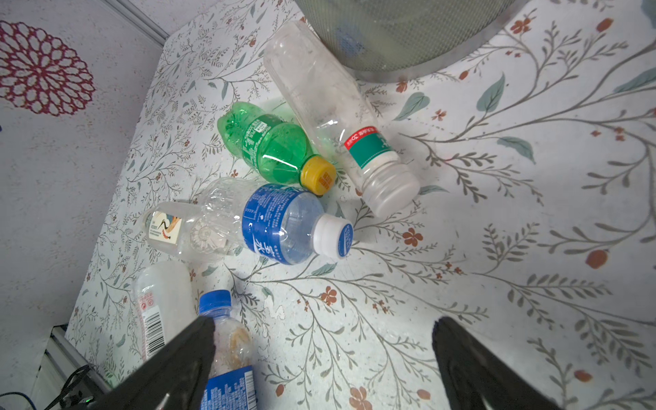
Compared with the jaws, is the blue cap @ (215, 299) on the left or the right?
left
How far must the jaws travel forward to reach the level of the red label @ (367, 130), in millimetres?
120
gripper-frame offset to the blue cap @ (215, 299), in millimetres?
left: 109; down: 101; forward: 103
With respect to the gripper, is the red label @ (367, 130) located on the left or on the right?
right
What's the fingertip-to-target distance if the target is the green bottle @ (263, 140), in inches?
6.6
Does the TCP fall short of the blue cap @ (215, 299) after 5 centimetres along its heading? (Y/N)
Y
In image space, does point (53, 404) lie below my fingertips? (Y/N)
Y
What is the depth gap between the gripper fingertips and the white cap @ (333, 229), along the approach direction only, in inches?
3.2
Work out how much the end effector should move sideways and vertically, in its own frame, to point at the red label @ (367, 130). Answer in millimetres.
right: 35; up: 52
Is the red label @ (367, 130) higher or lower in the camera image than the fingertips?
higher
